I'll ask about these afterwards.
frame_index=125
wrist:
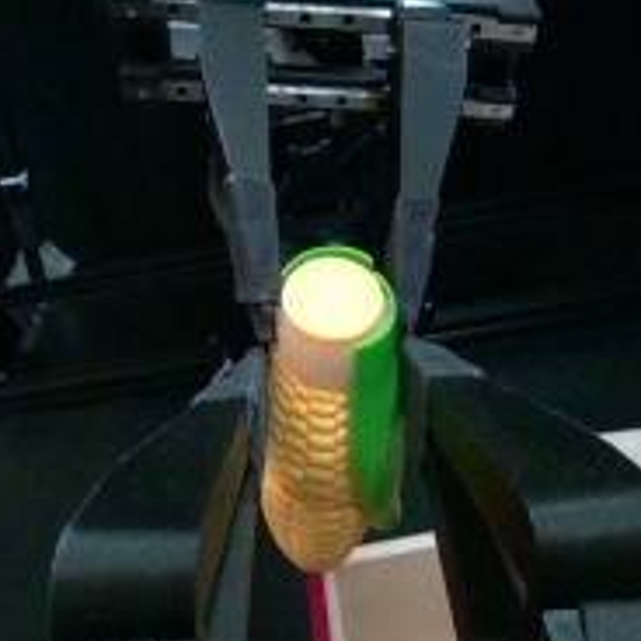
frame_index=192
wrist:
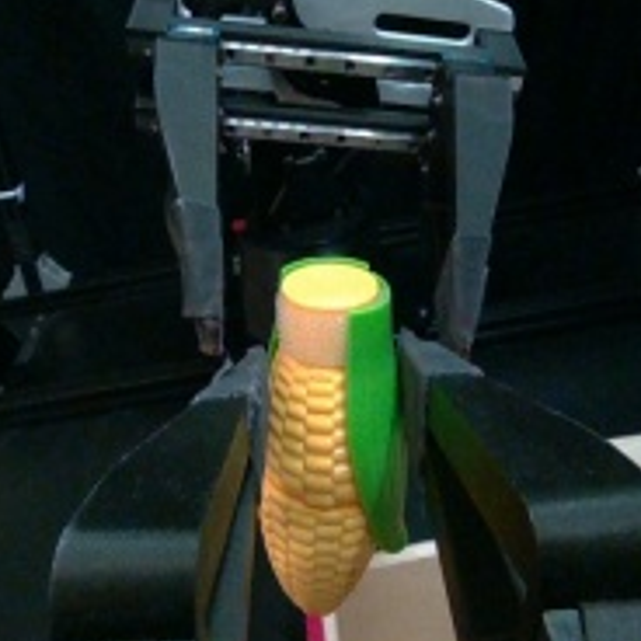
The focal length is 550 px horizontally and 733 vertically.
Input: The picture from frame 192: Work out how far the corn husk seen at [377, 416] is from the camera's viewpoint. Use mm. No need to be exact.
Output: 124 mm
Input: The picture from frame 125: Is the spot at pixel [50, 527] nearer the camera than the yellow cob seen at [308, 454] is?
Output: no
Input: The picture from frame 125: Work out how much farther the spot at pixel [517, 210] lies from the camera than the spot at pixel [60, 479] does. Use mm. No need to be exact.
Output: 186 mm
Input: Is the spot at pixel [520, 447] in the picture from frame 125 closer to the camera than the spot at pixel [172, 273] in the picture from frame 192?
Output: yes
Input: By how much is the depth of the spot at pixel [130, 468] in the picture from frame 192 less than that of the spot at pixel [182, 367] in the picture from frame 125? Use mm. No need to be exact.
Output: 401 mm
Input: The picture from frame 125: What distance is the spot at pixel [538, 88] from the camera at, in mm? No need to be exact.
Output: 609 mm
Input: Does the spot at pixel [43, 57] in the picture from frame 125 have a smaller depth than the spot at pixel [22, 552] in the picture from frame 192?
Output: no
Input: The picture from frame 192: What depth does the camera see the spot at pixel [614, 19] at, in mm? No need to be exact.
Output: 588 mm
